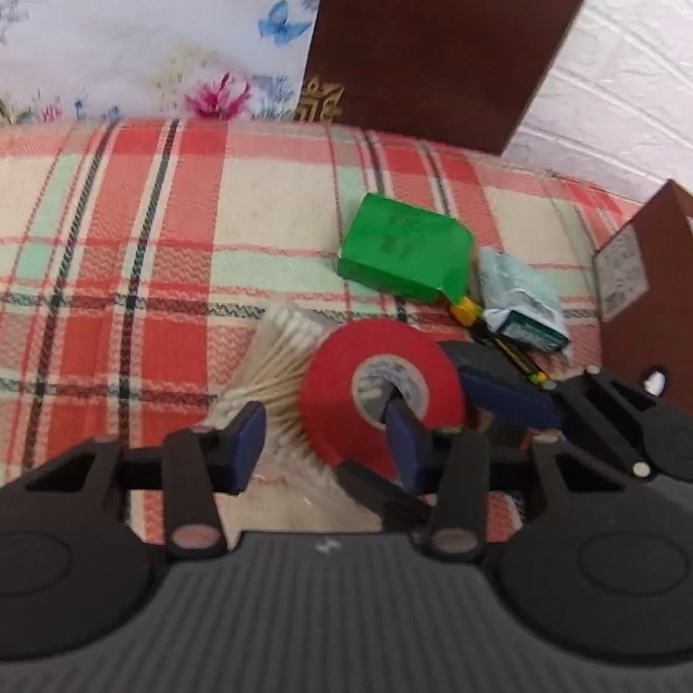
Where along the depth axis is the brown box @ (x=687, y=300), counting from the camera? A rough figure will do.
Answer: 20 centimetres
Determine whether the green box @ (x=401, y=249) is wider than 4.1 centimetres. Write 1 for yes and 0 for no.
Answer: 1
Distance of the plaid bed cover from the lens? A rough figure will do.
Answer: 21 centimetres
